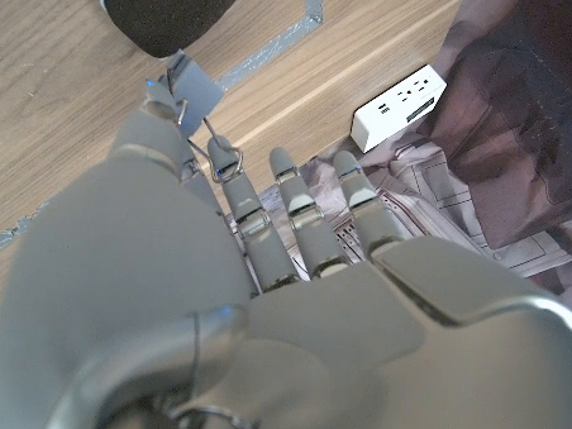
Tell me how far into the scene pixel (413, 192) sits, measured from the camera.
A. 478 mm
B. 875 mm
A

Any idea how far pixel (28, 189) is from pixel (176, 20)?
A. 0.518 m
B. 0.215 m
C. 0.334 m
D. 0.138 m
B

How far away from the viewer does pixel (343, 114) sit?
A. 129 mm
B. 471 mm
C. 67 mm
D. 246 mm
B

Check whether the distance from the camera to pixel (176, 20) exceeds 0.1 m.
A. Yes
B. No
A

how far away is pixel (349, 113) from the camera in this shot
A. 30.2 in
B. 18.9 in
B

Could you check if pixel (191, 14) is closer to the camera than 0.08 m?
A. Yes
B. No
B

